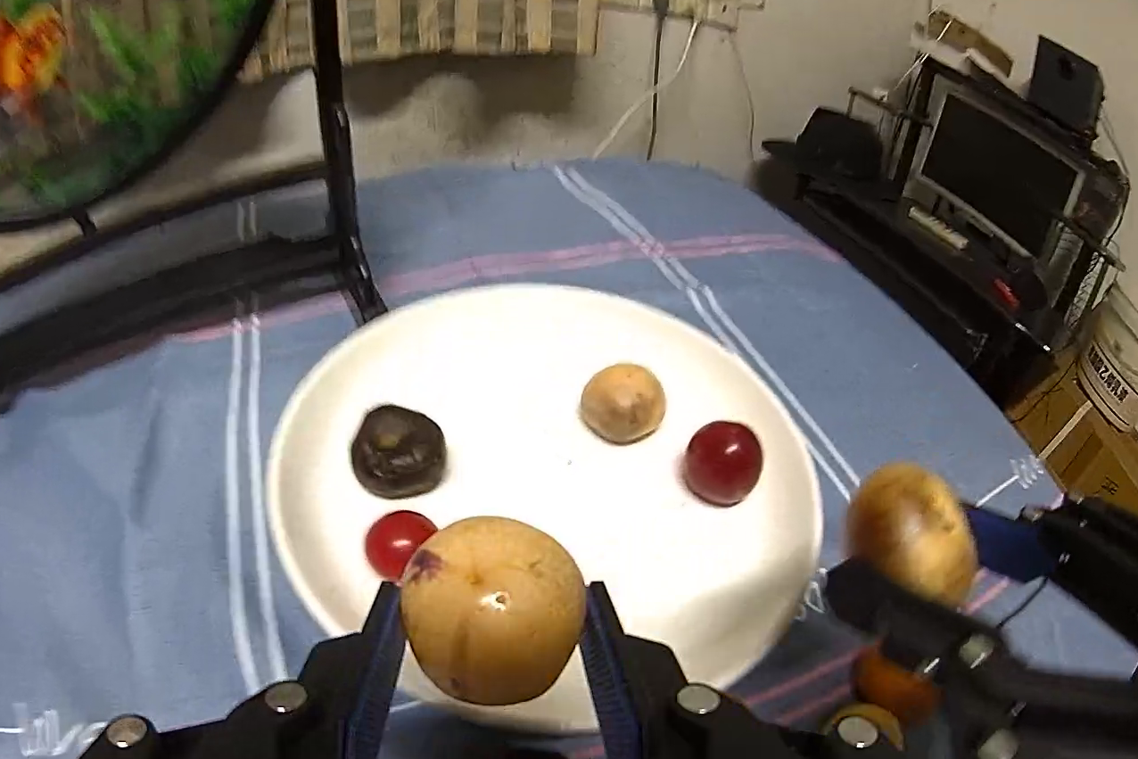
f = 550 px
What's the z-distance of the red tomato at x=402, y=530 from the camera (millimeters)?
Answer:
Around 210 millimeters.
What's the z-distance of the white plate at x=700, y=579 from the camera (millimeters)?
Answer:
Around 228 millimeters.
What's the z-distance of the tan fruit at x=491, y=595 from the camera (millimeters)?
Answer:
Around 101 millimeters.
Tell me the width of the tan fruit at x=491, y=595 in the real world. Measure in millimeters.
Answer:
About 37 millimeters.
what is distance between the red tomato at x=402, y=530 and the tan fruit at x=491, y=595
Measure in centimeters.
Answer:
They're about 11.4 centimeters apart.
